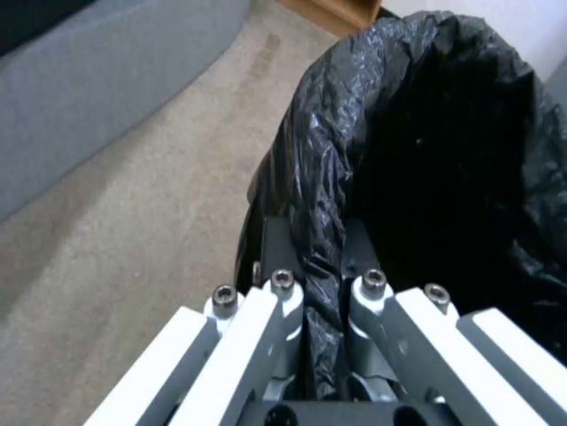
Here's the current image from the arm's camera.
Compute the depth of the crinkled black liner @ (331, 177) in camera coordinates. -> ~4.3 inches
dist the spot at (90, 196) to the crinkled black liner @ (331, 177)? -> ~18.9 inches
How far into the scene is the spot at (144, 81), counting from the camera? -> ~20.8 inches
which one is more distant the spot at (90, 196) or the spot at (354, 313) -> the spot at (90, 196)
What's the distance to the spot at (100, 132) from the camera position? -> ~19.0 inches
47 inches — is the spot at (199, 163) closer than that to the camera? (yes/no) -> yes
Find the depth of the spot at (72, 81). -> ~15.7 inches
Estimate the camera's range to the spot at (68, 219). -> ~16.9 inches
